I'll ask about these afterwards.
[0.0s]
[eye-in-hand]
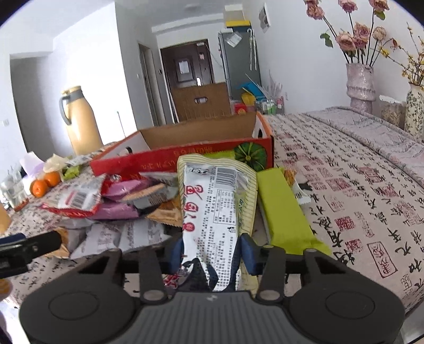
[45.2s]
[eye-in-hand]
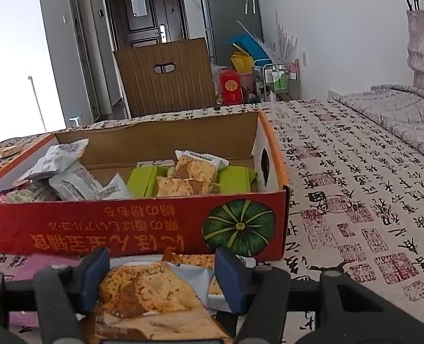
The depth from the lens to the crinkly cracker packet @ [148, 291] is 105 mm.
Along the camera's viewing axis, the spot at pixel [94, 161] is 480 mm out.
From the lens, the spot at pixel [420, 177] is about 363 mm away.
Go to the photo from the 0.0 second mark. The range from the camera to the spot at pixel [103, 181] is 249 mm.
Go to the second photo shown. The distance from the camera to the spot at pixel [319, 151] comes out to 467 mm.
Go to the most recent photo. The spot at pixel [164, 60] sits 1251 mm from the camera.
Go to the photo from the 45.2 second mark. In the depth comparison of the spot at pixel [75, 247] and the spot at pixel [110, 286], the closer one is the spot at pixel [110, 286].
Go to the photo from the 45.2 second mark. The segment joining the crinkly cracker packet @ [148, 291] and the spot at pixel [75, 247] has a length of 196 mm.
